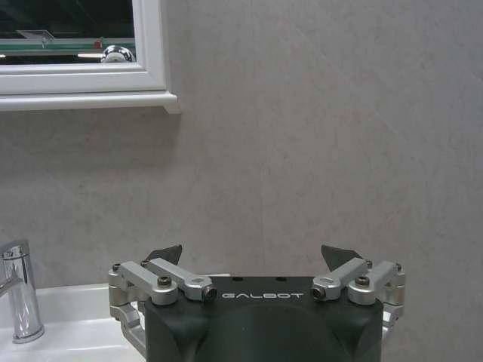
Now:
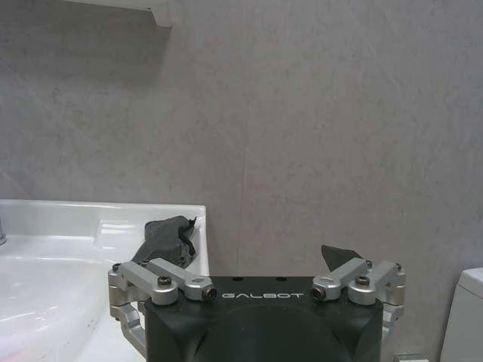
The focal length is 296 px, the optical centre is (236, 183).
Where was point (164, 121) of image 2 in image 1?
[182, 197]
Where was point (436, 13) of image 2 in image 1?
[425, 66]
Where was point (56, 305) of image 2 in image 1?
out of view
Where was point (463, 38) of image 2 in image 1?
[456, 83]
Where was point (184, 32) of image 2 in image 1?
[193, 116]
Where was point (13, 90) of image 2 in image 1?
[46, 187]
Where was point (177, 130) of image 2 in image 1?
[195, 205]
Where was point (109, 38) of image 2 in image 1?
[126, 131]
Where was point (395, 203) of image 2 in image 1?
[417, 248]
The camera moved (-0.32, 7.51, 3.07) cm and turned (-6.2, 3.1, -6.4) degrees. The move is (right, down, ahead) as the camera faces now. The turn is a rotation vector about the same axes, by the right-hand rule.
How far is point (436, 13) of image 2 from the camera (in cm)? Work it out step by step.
Same point in image 1: (425, 66)
Lens distortion: small
Without the rotation = (425, 66) rotated by (6.2, -3.1, 6.4) degrees = (425, 54)
Shift in y = 54 - 13 = 41 px
Pixels from centre = 54 - 183 = -129 px
Depth = (focal length * move down - pixels from centre * move ahead) / shift = (296 * 7.51 - (-129) * 3.07) / 41 = (2222.96 - (-396.03)) / 41 = 2618.99 / 41 = 63.9 cm
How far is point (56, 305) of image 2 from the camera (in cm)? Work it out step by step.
Same point in image 1: out of view, so can't triangulate
Depth ~ 48.8 cm
